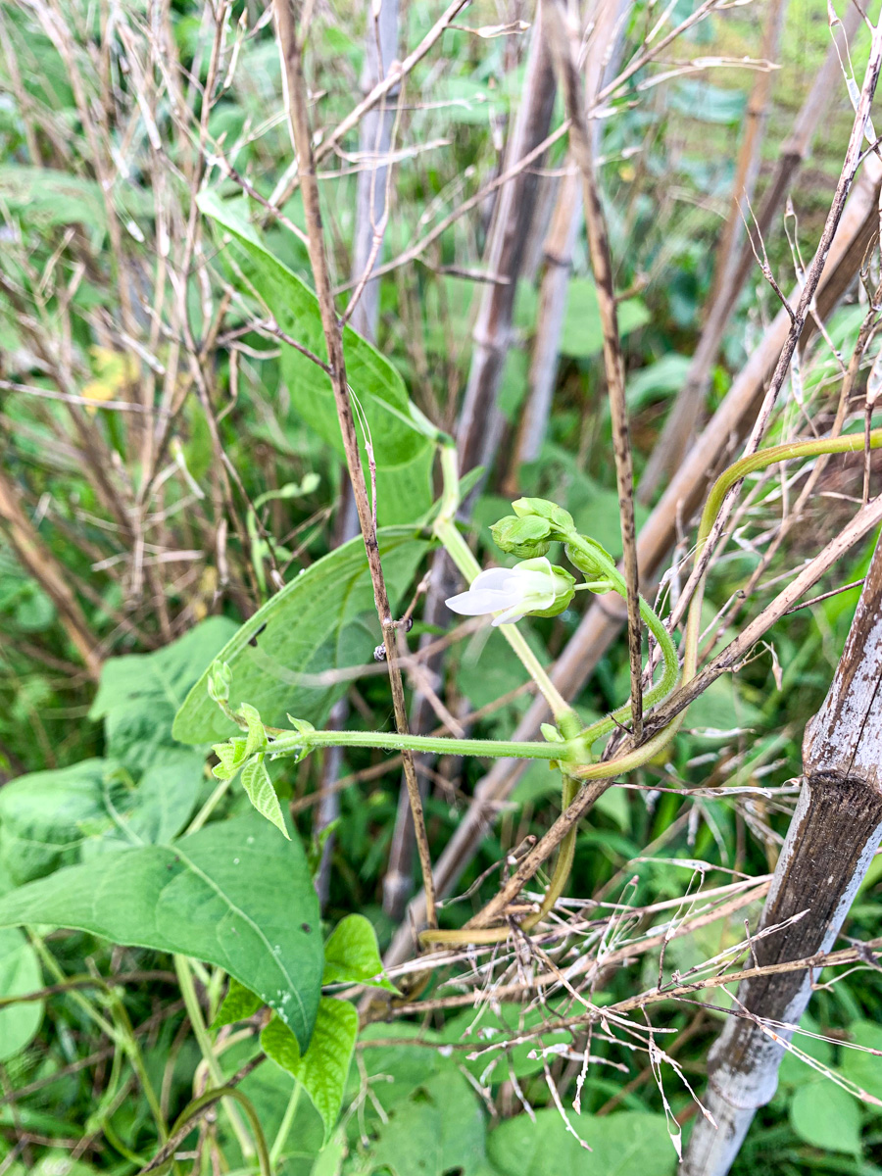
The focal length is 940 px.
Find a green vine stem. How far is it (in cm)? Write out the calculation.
Location: (427, 745)
Endpoints: (274, 740), (577, 752)
Size in pixels = √((577 − 274)² + (752 − 740)²) = 303 px
Real size ≈ 6.7 cm
Depth = focal length × real size ÷ size in pixels = 940 × 6.7 ÷ 303 = 20.8 cm
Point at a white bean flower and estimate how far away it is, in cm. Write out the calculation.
Location: (516, 592)
Endpoints: (446, 604), (574, 582)
Size in pixels = √((574 − 446)² + (604 − 582)²) = 130 px
Real size ≈ 2.8 cm
Depth = focal length × real size ÷ size in pixels = 940 × 2.8 ÷ 130 = 20.2 cm
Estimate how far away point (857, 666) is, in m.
0.204
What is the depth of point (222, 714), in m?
0.267
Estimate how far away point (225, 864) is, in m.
0.305
